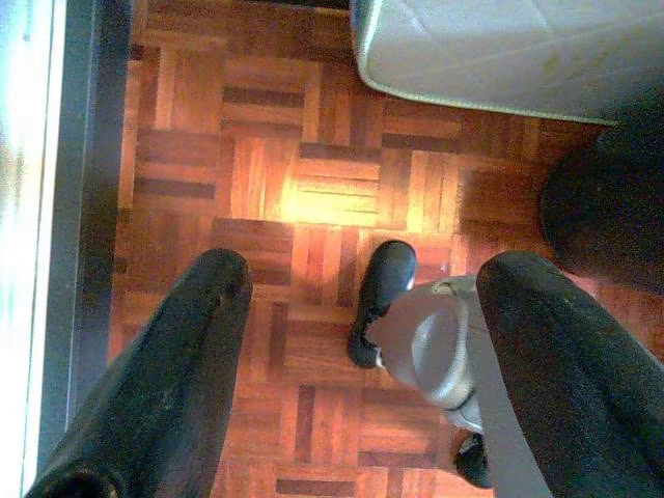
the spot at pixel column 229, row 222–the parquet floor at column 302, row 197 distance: 116 mm
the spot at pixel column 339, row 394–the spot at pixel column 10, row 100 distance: 587 mm
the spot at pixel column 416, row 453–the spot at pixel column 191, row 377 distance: 682 mm
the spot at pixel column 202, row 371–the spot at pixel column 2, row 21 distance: 641 mm
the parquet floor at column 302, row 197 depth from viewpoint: 636 mm
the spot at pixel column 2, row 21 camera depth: 497 mm
